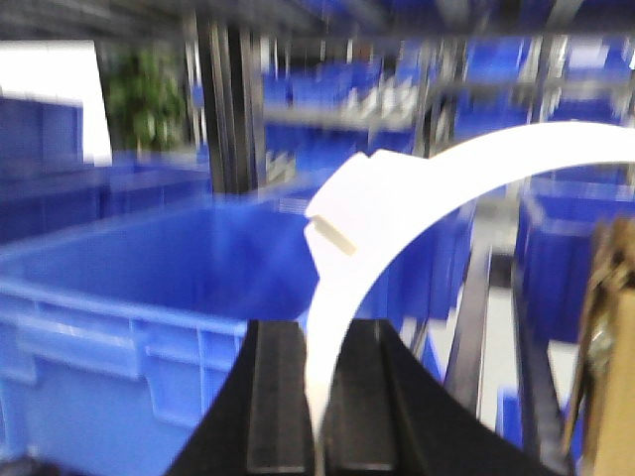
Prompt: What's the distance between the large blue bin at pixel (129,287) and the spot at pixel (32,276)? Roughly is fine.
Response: Estimated: 15 cm.

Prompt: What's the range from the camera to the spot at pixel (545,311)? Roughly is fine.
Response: Roughly 67 cm.

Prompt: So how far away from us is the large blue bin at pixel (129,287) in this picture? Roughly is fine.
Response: I'd estimate 60 cm.

